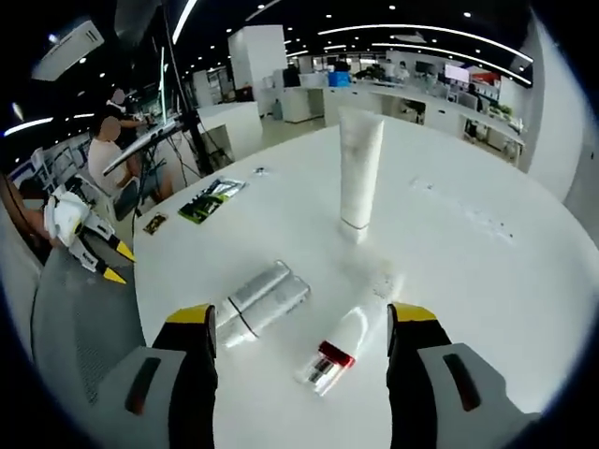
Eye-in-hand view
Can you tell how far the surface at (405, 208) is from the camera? ~32.9 cm
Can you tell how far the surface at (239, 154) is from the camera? ~195.3 cm
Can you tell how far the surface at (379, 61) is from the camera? ~363.7 cm
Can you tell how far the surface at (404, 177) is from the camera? ~40.5 cm
